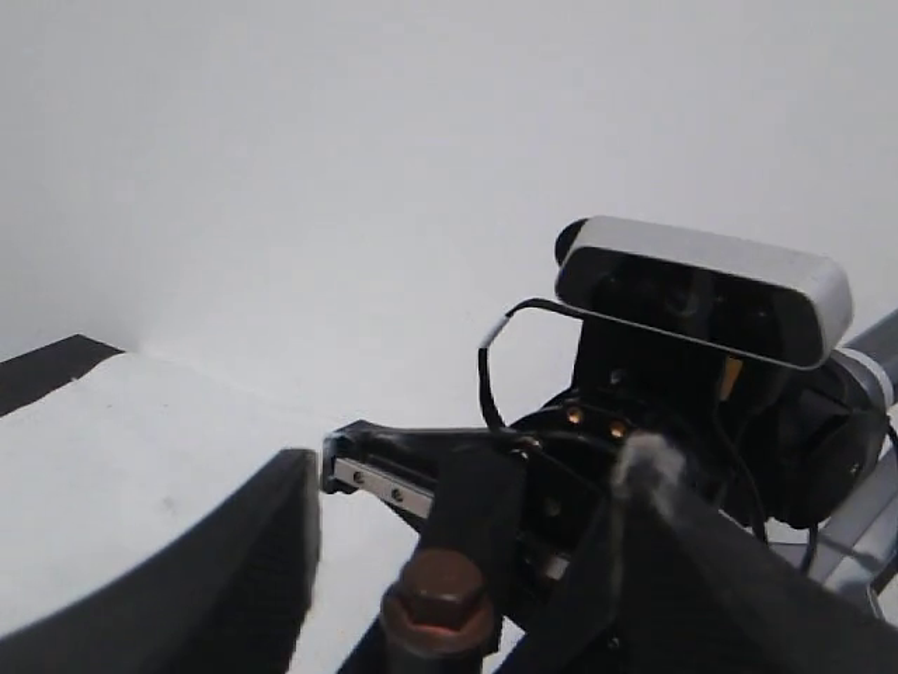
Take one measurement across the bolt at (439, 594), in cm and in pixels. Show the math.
Real size ≈ 1.6 cm
Endpoints: (435, 626), (446, 551)
Size in the image = √((446 − 435)² + (626 − 551)²) = 76 px
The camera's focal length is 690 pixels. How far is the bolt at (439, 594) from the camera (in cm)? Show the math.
Distance = focal length × real size / size in the image = 690 × 1.6 / 76 = 14.5 cm
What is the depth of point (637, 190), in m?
0.592
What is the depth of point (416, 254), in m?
0.667
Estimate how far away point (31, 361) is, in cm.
74.2
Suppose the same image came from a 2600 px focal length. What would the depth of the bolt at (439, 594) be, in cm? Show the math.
Distance = focal length × real size / size in the image = 2600 × 1.6 / 76 = 54.7 cm
